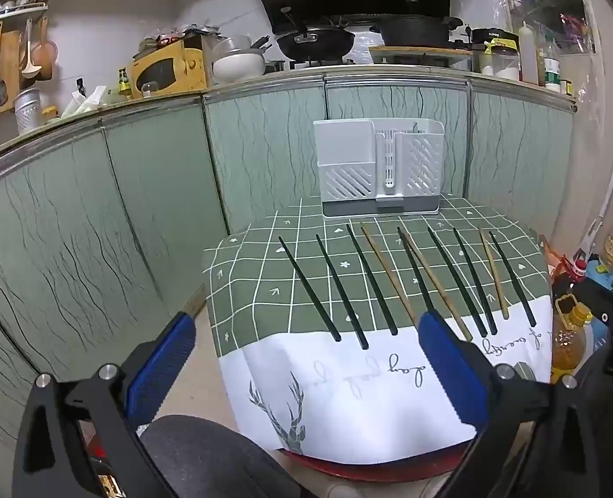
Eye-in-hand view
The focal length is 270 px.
Of point [177, 210] and point [359, 34], which one is farther from the camera?
Answer: point [359, 34]
Nearer to camera: point [218, 283], or point [310, 213]?
Answer: point [218, 283]
What is the Euclidean distance between point [267, 405] and point [303, 192]? No need to be exact. Don't use digits.
Answer: seventy-six centimetres
Calculate the distance from point [359, 34] to point [177, 210]. No need to be exact. Don't use digits.
Answer: one hundred nineteen centimetres
What's the length of the vector from point [523, 159] to point [218, 283]? No need to be exact. Don't use digits.
Answer: ninety-five centimetres
how about point [523, 159], is it farther than 100 centimetres from the camera
Answer: nope
